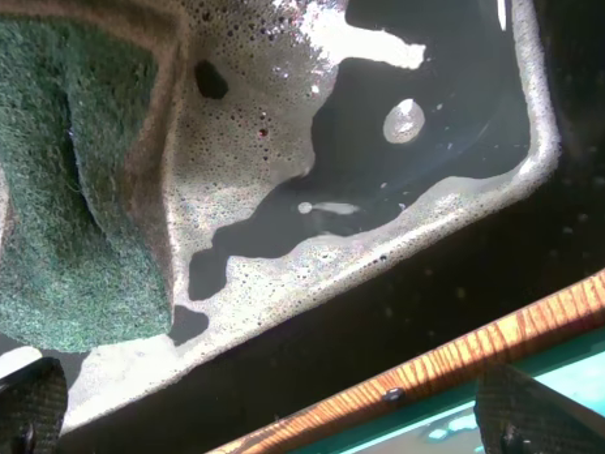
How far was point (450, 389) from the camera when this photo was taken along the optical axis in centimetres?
24.4

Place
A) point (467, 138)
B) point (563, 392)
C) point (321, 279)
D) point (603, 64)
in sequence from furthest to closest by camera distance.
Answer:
point (563, 392), point (321, 279), point (467, 138), point (603, 64)

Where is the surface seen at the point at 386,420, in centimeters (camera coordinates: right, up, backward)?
(4.8, -11.2, -24.6)

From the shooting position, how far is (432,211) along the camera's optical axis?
0.497 feet

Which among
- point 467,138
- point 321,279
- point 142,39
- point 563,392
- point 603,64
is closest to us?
point 142,39

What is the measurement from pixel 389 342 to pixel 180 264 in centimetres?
7.6

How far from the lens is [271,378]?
0.519 ft

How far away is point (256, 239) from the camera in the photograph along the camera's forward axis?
5.72 inches

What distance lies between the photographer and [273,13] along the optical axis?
4.08 inches

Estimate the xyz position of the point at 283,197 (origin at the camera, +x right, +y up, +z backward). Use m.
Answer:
(-0.006, 0.009, -0.137)

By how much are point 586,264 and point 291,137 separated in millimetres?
94

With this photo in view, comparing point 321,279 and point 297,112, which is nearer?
point 297,112

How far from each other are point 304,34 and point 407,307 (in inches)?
3.70

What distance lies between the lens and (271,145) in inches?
4.93

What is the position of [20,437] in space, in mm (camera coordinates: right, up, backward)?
(-54, -41, -76)

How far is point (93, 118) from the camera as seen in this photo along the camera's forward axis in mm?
85

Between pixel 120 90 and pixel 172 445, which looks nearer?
pixel 120 90

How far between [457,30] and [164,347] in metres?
0.151

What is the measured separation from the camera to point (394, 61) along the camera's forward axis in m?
0.117

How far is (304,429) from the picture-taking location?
9.69 inches

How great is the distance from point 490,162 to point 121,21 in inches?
4.60

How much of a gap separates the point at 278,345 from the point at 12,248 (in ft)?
0.328

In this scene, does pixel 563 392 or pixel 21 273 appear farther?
pixel 563 392
